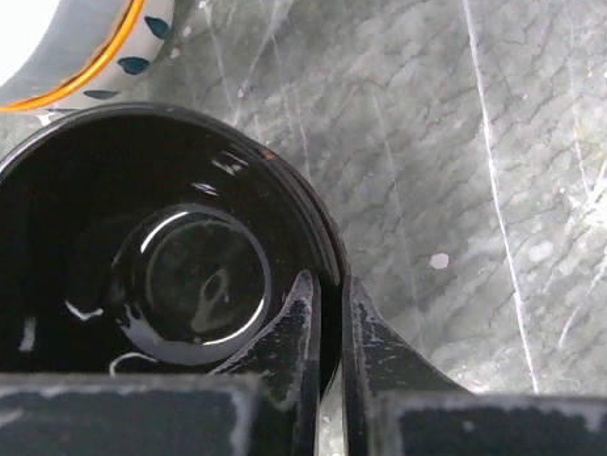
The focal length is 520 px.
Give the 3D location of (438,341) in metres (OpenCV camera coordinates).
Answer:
(0.056, 0.047, 0.209)

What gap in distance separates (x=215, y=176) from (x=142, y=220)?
0.037 meters

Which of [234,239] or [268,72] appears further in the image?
[268,72]

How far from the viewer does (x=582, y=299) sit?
0.195 metres

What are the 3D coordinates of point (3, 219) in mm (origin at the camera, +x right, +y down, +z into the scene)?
(-90, -3, 160)

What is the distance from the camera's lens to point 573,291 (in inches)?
7.70

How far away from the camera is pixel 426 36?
0.668ft

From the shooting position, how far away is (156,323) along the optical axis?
0.199 metres

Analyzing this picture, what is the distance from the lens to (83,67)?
0.175 meters

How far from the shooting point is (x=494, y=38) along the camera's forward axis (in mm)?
198

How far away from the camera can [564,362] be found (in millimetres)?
198

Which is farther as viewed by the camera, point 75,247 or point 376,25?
point 376,25

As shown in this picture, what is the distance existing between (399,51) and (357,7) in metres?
0.026

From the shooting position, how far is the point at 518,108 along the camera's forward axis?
197 millimetres

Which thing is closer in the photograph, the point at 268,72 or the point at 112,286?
the point at 112,286

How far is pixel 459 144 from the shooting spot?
203 millimetres

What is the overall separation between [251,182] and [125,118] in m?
0.043

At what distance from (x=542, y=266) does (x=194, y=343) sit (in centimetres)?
13.9

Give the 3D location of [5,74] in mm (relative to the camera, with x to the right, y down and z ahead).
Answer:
(-86, -45, 154)

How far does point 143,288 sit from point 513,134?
0.512 feet

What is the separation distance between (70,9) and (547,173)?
17.4cm
